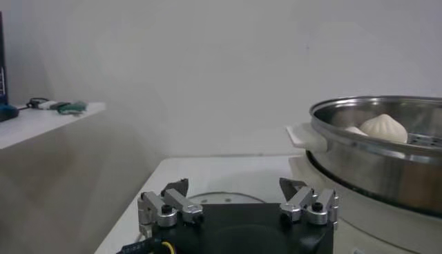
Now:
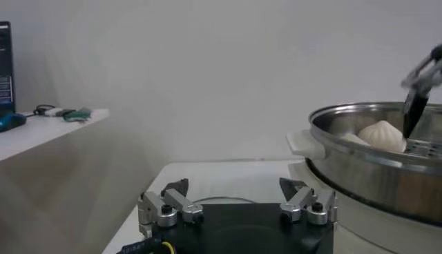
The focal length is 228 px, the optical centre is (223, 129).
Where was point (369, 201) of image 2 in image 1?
[372, 194]
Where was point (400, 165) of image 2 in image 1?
[404, 156]
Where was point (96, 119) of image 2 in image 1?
[91, 112]
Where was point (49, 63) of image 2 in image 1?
[43, 55]
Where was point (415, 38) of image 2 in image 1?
[415, 33]
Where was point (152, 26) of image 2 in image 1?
[149, 18]
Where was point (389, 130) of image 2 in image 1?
[390, 123]
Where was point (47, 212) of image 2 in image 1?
[43, 208]
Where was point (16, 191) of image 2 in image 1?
[10, 187]
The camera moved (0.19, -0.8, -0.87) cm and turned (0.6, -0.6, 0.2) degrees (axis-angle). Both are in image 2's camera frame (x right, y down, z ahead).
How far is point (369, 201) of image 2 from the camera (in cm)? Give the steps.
Match in image 1: (372, 194)
Lens distortion: small
Corrected for the turn = (372, 194) rotated by (-0.6, 0.6, -0.2) degrees = (376, 197)
Disparity in x = 376 - 369 = 7 px, too small to triangulate
Estimated depth ~ 26.5 cm
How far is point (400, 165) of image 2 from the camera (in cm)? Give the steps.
Match in image 1: (404, 156)
Lens distortion: small
Corrected for the turn = (404, 156) rotated by (-0.6, 0.6, -0.2) degrees = (408, 158)
Disparity in x = 408 - 400 = 8 px, too small to triangulate
Estimated depth ~ 23.3 cm
